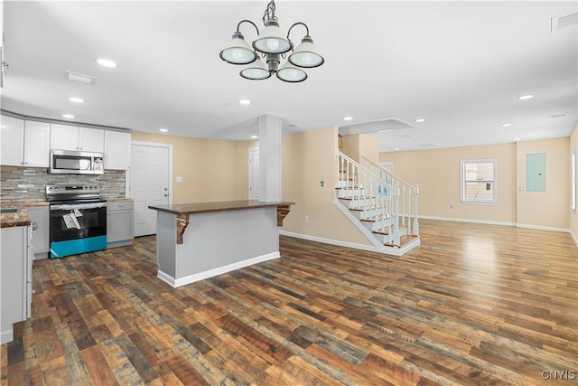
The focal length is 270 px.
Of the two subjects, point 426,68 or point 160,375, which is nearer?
point 160,375

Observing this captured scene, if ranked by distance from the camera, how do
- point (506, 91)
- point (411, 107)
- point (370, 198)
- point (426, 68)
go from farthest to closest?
point (370, 198), point (411, 107), point (506, 91), point (426, 68)

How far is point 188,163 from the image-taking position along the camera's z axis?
6688 mm

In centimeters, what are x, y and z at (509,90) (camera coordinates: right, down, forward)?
(264, -122, 325)

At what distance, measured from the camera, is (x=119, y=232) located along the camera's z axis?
5098mm

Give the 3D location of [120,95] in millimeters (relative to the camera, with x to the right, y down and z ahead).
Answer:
(-2119, -1227, 3424)

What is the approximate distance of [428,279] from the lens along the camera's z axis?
3.47m

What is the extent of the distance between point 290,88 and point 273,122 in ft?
4.44

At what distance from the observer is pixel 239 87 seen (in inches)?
124

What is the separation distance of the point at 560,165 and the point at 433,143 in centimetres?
291

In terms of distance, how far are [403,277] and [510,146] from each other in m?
6.68

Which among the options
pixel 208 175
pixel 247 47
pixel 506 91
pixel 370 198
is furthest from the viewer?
pixel 208 175

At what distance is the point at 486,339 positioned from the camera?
214cm

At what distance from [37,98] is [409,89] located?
470 centimetres

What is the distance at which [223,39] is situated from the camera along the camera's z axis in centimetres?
214

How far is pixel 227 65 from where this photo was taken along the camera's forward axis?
259cm

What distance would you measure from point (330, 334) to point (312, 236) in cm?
359

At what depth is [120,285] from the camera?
3.23m

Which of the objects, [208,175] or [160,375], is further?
[208,175]

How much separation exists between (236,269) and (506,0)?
12.4 ft

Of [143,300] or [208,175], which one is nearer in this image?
[143,300]

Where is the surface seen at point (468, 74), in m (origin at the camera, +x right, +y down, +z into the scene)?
(1.83, -1.20, 2.77)

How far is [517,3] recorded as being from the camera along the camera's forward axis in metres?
1.71
